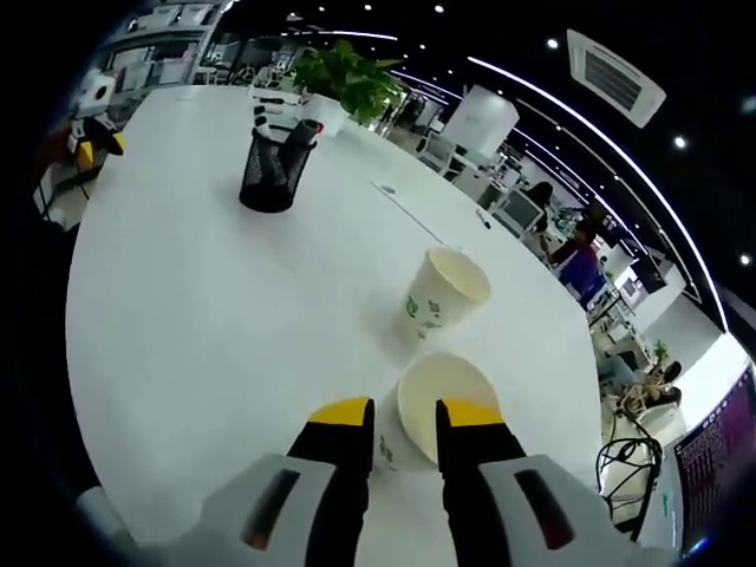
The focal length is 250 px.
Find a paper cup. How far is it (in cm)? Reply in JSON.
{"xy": [450, 286], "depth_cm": 19.7}
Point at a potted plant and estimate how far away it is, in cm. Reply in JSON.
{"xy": [345, 83], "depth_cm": 51.1}
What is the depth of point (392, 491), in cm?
13.6
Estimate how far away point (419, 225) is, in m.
0.483
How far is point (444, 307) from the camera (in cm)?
20.9
